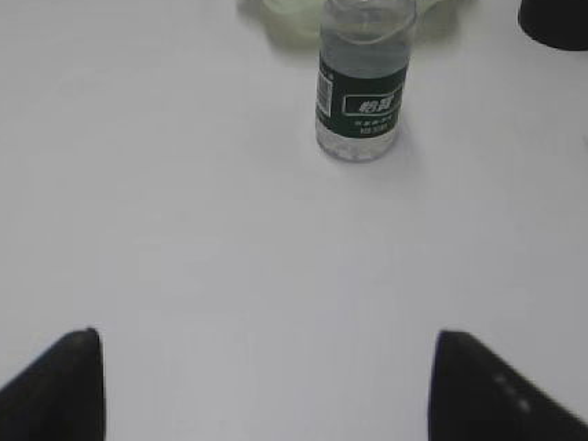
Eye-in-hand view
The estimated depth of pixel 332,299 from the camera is 16.2 inches.
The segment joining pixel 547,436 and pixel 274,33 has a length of 20.8 inches.
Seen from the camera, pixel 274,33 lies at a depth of 22.8 inches.
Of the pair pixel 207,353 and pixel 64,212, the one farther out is pixel 64,212.
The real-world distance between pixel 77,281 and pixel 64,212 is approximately 2.3 inches.
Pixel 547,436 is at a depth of 3.4 inches.
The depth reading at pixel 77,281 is 16.4 inches.
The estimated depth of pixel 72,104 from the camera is 20.5 inches.
